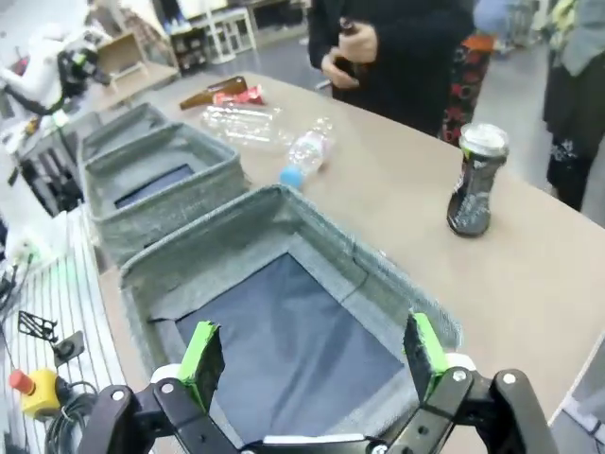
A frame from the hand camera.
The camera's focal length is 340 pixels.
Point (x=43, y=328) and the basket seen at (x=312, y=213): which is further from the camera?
Point (x=43, y=328)

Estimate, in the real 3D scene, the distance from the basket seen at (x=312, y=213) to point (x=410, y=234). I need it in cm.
About 14.1 centimeters

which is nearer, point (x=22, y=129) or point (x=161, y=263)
Point (x=161, y=263)

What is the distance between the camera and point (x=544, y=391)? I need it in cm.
About 24.4 centimeters

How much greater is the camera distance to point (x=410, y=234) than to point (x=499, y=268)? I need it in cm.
About 6.5 centimeters

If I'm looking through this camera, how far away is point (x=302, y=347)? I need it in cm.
About 33.1 centimeters

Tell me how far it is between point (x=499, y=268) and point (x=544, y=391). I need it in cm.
About 15.6 centimeters

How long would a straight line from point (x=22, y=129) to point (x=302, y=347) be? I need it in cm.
About 285.3 centimeters

